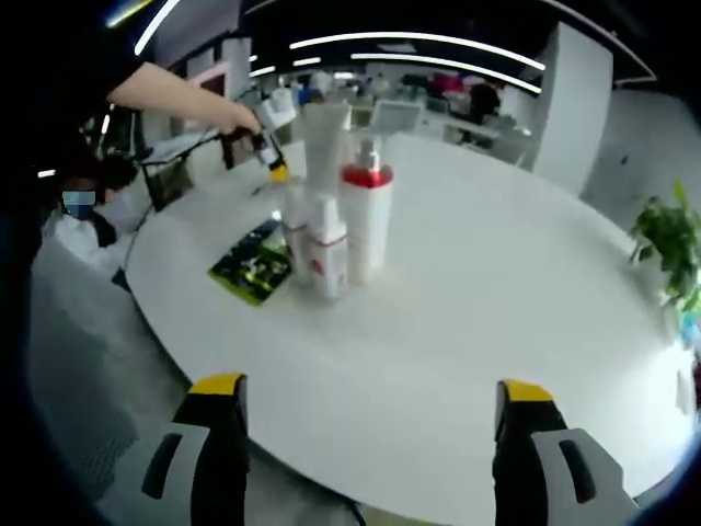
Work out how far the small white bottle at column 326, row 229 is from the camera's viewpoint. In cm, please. The depth of the small white bottle at column 326, row 229 is 18.2cm.
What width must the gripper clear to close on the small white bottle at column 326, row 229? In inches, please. Side to side, the width of the small white bottle at column 326, row 229 is about 1.3in.
